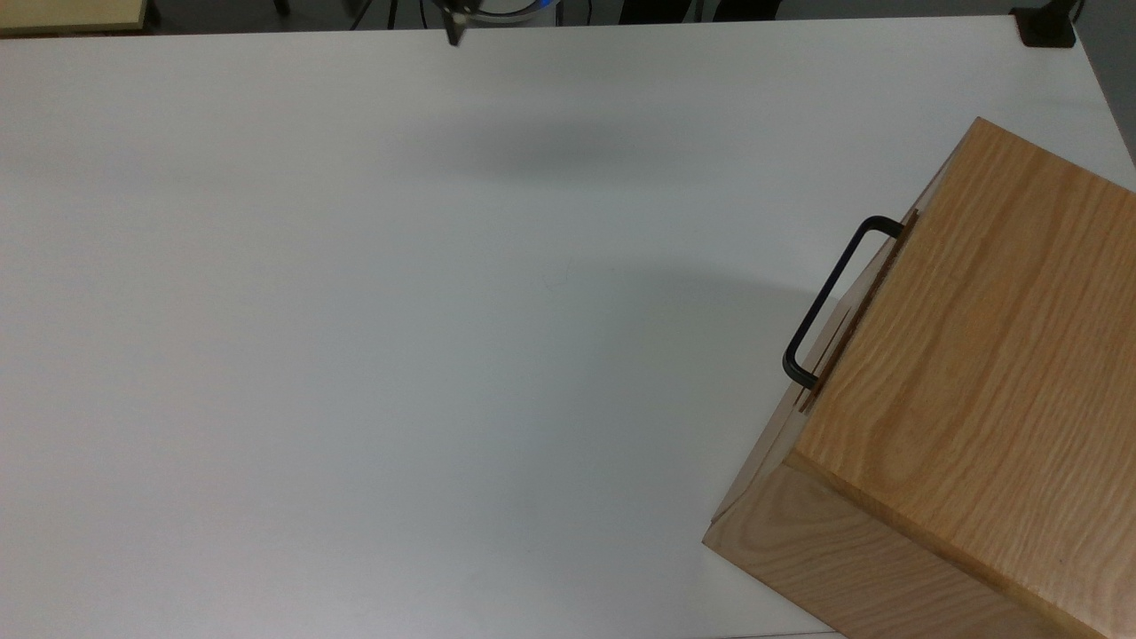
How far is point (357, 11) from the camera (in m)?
0.667
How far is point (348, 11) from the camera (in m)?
0.662
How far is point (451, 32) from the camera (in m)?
0.636
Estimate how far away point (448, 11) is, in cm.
61.3
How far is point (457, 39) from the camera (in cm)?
64.8
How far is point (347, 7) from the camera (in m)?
0.656
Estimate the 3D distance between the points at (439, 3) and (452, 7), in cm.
1.0
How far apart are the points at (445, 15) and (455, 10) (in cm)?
1.1
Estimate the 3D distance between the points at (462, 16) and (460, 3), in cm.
3.0
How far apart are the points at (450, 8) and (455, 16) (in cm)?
1.5
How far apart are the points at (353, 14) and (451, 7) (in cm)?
10.8
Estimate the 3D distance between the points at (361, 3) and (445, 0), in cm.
10.9
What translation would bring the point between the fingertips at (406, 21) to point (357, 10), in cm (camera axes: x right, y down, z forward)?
-4.2, -1.1, 0.2
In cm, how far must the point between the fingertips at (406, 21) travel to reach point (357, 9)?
4.4
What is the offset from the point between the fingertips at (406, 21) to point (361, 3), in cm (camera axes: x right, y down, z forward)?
-4.0, -1.8, 0.7
